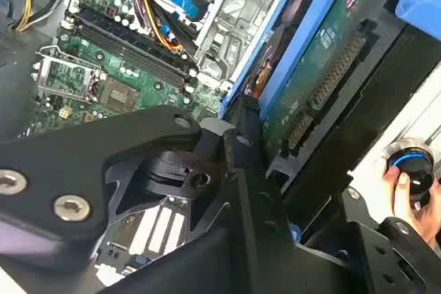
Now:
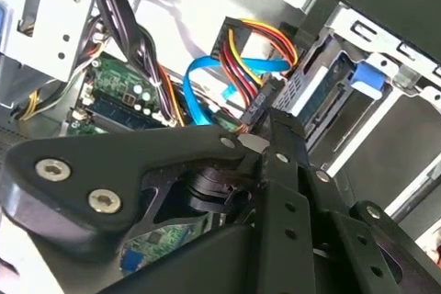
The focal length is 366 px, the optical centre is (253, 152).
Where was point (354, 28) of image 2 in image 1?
out of view
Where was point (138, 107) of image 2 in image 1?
[118, 19]
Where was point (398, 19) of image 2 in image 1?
out of view
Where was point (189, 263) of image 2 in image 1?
on the gripper
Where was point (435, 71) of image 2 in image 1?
out of view
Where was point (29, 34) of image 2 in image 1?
out of view
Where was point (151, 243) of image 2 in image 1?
hidden
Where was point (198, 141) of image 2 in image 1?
on the gripper
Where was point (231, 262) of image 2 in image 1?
on the gripper
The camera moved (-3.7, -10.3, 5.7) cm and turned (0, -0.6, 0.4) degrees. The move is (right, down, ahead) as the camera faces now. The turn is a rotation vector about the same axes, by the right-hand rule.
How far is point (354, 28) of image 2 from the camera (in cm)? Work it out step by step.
Same point in image 1: out of view, so can't triangulate
Depth ~ 16.1 cm
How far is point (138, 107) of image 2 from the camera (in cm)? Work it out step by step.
Same point in image 1: (118, 19)
Lens distortion: small
With the camera's turn undone = (118, 19) rotated by (0, 0.6, -0.4) degrees = (121, 20)
Shift in y = 20 - 107 = -87 px
Pixels from centre = 20 - 152 = -132 px
Depth = (focal length * move down - pixels from centre * move ahead) / shift = (366 * (-10.3) - (-132) * 5.7) / (-87) = (-3769.8 - (-752.4)) / (-87) = -3017.4 / (-87) = 34.7 cm
